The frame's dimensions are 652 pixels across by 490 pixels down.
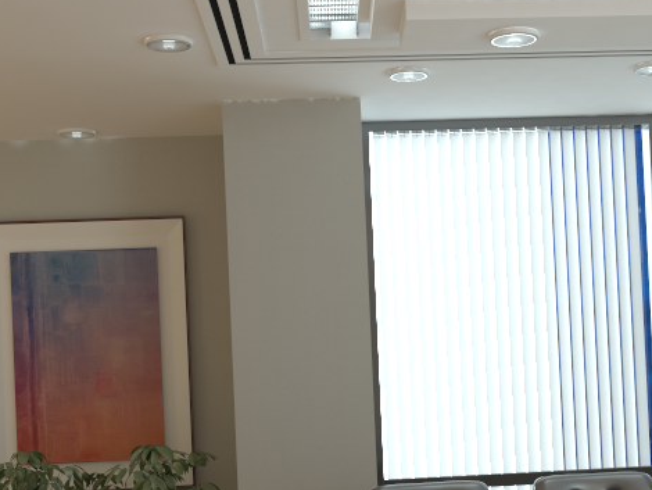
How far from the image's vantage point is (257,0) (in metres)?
5.42

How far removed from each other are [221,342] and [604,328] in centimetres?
248

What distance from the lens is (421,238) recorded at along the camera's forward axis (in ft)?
25.8

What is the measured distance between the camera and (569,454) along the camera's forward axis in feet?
25.2

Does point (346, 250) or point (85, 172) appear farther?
point (85, 172)

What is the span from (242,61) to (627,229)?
9.75 ft

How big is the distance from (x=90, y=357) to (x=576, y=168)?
334 cm

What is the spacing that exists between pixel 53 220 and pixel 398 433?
258cm

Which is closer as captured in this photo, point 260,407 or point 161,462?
point 260,407

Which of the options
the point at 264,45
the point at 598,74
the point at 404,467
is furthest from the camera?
the point at 404,467

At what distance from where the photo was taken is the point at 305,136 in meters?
7.16

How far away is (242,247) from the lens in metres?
7.09

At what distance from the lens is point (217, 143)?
8.11 meters

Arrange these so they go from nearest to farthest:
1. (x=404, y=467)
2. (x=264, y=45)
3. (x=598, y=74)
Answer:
1. (x=264, y=45)
2. (x=598, y=74)
3. (x=404, y=467)

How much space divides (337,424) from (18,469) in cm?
178

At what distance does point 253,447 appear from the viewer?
6955 mm

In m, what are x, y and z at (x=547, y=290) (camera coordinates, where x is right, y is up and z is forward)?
(1.43, -0.29, 7.81)

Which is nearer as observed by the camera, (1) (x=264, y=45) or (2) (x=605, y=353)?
(1) (x=264, y=45)

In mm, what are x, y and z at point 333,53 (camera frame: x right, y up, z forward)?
(45, 943, 6210)

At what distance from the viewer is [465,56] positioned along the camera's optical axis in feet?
20.7

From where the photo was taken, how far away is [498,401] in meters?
7.77

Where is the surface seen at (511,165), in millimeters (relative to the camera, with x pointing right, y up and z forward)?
(1200, 510, 7924)

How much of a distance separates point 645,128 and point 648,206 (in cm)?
50
